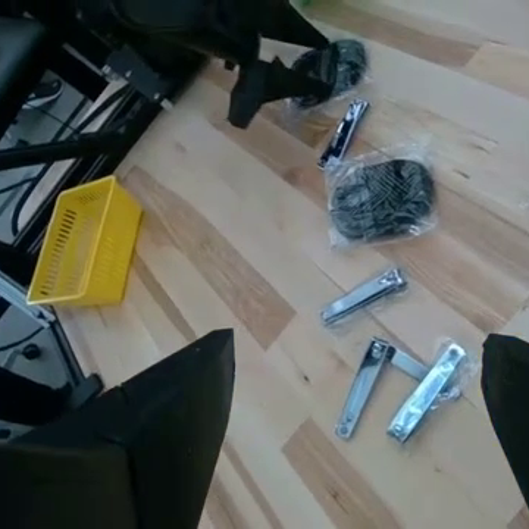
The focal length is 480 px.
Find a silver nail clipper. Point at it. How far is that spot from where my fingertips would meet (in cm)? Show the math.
Where the fingertips would meet: pixel (359, 347), depth ~ 10.9 cm
Silver nail clipper: pixel (343, 130), depth ~ 46.7 cm
Ahead = object depth - fingertip depth = 46.7 - 10.9 = 35.8 cm
Right of the fingertips ~ 1.8 cm
Down from the fingertips ~ -15.3 cm
Straight-line distance = sqrt(ahead**2 + right**2 + down**2) = sqrt(35.8**2 + 1.8**2 + (-15.3)**2) = 39.0 cm
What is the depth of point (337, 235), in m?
0.437
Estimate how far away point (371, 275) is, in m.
0.405
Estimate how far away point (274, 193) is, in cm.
49.8
